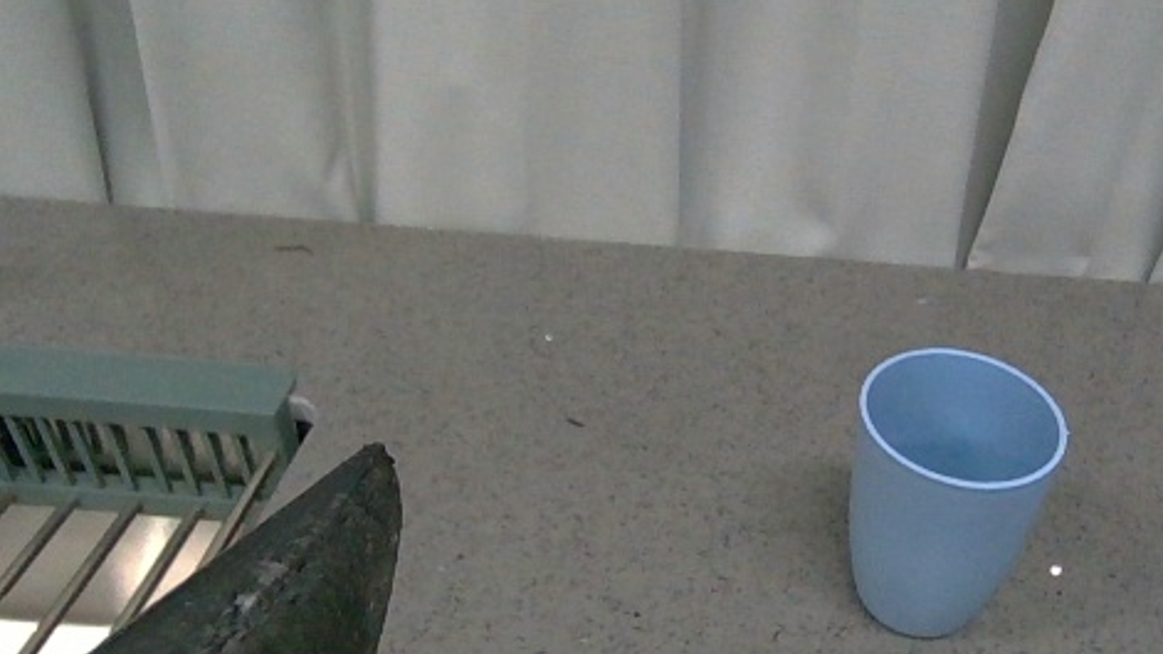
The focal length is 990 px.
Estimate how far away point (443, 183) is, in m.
0.64
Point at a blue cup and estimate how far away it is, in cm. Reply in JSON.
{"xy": [956, 487], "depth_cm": 33.8}
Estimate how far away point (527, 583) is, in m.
0.42
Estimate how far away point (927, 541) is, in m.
0.36
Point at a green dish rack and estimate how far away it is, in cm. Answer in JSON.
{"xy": [72, 462], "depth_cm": 49.5}
